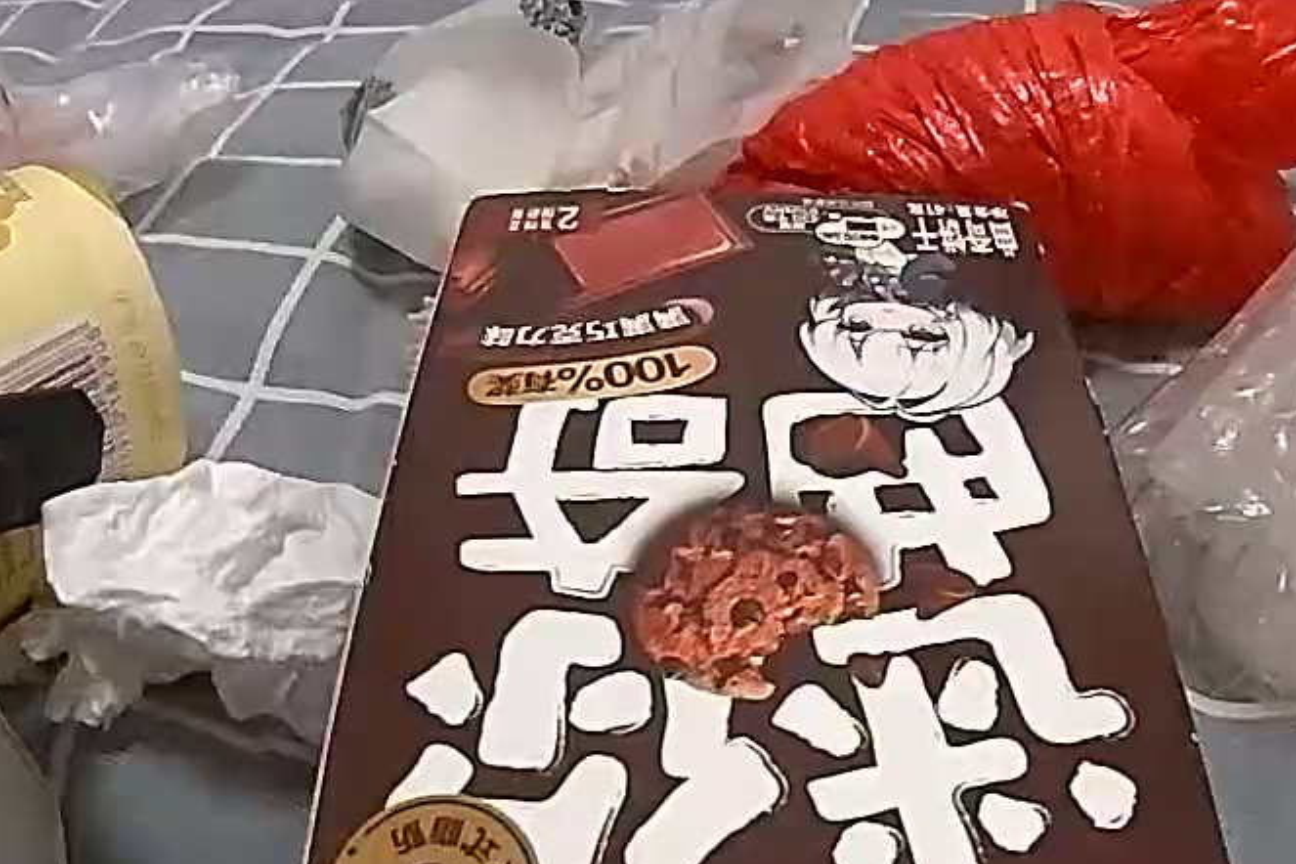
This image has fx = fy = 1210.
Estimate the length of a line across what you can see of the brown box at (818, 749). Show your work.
True span ~ 8.9 cm
Endpoints: (324, 767), (1194, 736)
Span in pixels = sqrt((1194 - 324)**2 + (767 - 736)**2) = 871 px
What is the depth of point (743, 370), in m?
0.154
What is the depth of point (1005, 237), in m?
0.178
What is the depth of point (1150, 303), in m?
0.208
